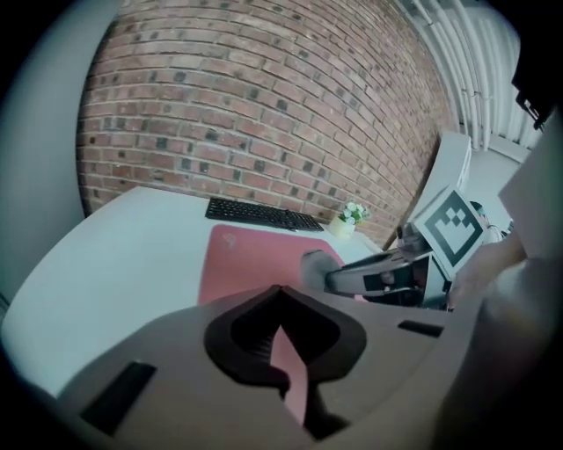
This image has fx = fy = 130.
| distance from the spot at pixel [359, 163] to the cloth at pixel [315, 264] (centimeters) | 64.4 |
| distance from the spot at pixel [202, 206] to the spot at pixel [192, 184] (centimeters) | 11.0 |
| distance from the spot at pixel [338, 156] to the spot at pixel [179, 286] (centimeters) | 68.2 |
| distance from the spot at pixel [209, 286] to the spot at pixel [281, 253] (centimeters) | 18.9 |
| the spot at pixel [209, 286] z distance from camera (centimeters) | 18.8 |
